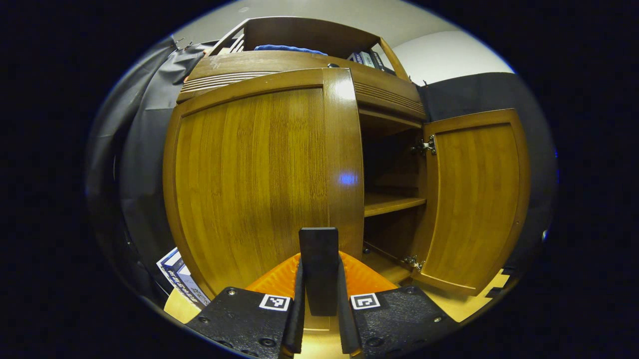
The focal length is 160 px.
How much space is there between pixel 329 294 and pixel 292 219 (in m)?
0.083

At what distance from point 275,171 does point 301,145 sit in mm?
36

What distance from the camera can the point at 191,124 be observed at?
0.138 m

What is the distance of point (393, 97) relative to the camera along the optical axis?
10.24 inches

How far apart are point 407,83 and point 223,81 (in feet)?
1.308

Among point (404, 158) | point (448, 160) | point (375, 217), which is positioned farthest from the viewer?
point (375, 217)

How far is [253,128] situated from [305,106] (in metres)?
0.057

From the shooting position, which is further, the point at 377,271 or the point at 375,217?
the point at 375,217

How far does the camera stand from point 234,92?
13.6cm

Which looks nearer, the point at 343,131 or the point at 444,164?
the point at 343,131

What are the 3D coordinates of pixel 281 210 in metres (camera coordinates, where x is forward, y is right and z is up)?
(0.140, -0.034, -0.030)

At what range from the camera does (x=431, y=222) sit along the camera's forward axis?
0.294m

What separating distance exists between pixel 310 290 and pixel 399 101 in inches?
14.81

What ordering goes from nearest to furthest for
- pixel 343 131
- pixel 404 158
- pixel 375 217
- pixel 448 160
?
pixel 343 131 → pixel 448 160 → pixel 404 158 → pixel 375 217

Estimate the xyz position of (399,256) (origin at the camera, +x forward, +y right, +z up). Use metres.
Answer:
(0.408, 0.255, -0.270)

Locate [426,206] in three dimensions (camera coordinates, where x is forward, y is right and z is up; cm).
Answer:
(31.3, 25.5, -6.8)

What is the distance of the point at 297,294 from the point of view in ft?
0.233

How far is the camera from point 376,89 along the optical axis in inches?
9.65

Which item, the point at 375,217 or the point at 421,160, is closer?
the point at 421,160

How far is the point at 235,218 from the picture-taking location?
14.0cm

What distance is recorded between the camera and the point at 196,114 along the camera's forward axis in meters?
0.138

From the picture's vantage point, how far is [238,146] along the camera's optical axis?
0.141 m

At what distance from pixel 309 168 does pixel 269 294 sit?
0.116 metres
